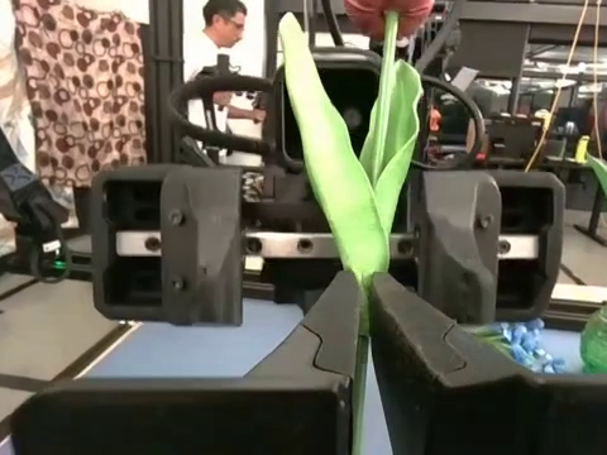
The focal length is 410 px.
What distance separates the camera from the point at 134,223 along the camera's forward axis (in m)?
0.169

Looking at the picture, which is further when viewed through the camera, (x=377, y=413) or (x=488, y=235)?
(x=377, y=413)

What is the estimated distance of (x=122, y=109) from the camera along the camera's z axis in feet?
11.487

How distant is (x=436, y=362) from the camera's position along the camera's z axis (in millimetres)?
62

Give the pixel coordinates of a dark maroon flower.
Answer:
[387,14]

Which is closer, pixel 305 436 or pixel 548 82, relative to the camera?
pixel 305 436

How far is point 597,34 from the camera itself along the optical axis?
3.950 meters

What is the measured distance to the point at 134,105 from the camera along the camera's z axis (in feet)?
11.882

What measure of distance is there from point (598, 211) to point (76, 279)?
475.4 cm

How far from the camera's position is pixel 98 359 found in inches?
18.88

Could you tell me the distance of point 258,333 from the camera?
21.40 inches

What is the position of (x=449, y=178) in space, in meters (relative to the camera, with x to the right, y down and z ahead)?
(0.053, -0.018, 0.145)

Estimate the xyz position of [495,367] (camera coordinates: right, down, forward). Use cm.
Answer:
(2.8, 2.1, 5.9)

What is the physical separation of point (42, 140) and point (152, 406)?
134.84 inches

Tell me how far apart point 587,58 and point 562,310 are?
4679 millimetres

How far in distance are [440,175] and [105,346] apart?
486 mm

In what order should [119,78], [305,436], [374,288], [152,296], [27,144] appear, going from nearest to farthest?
[305,436]
[374,288]
[152,296]
[27,144]
[119,78]

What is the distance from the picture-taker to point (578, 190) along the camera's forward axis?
13.720ft

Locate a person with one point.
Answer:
(223, 44)
